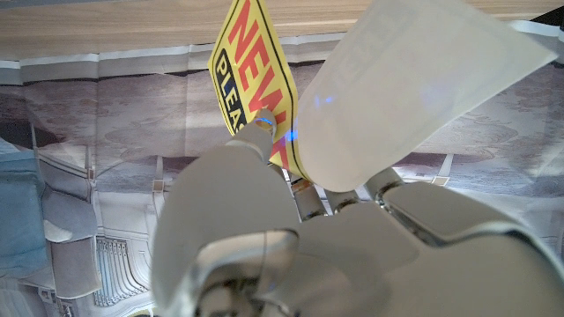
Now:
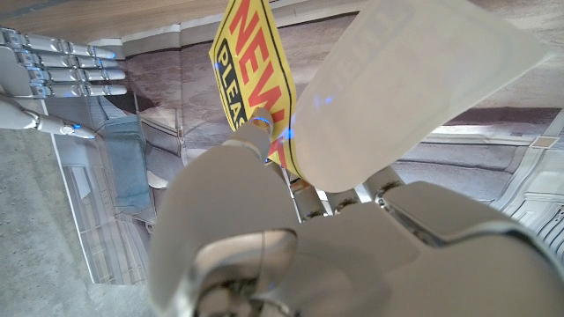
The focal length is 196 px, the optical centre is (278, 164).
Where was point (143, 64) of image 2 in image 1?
[46, 93]
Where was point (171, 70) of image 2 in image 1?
[84, 102]
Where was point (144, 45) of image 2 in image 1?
[51, 72]
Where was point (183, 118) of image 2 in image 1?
[96, 156]
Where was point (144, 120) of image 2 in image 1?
[44, 157]
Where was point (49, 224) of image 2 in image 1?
out of view
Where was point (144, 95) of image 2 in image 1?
[45, 128]
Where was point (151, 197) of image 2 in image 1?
[48, 254]
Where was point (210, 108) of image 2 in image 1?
[130, 146]
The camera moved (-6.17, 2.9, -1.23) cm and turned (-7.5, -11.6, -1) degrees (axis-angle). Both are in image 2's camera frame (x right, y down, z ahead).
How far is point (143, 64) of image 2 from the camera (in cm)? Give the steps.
Same point in image 1: (46, 93)
Lens distortion: small, but non-square pixels can throw off triangulation
Depth ~ 55.2 cm
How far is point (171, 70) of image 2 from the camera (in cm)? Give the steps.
Same point in image 1: (84, 102)
Lens distortion: small, but non-square pixels can throw off triangulation
Depth ~ 52.3 cm
